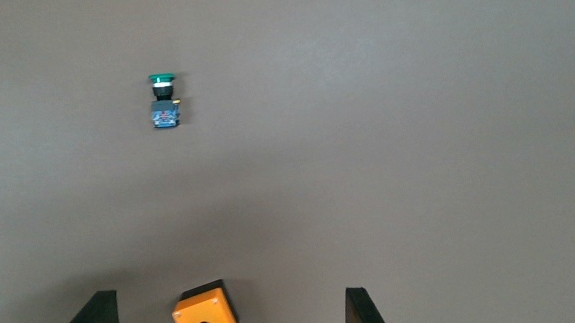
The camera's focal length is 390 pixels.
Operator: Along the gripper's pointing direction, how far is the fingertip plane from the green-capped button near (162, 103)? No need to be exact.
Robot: About 41 centimeters along the axis.
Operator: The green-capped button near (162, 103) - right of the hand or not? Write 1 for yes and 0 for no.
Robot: 0
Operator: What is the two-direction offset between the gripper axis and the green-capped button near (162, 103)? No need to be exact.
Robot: You'd move 12 centimeters left and 9 centimeters up.
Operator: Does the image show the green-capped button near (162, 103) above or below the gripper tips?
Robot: In the image, the green-capped button near (162, 103) is above the gripper tips.
